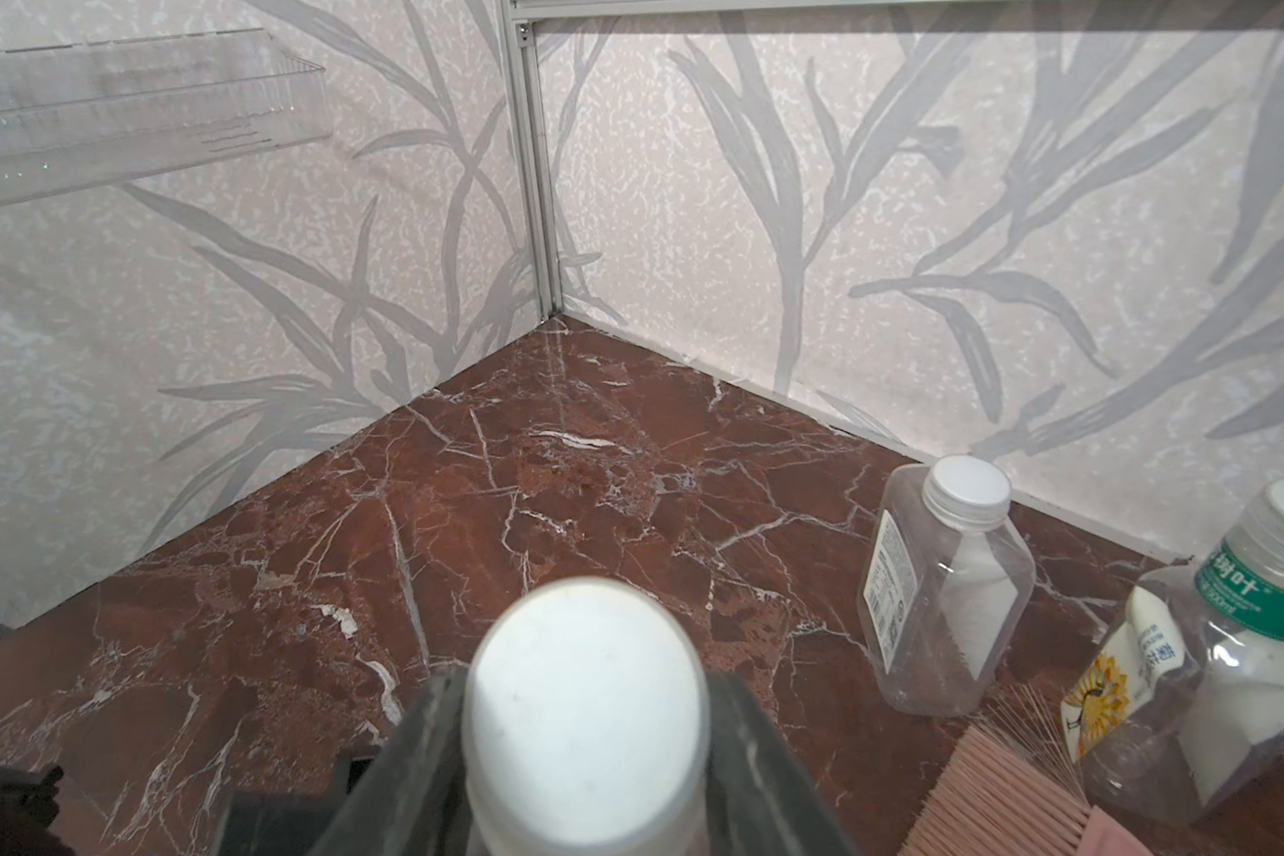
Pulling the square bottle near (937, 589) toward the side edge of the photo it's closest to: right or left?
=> right
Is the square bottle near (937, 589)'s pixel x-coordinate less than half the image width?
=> no
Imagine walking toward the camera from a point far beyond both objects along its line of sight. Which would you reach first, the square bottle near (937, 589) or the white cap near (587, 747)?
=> the square bottle
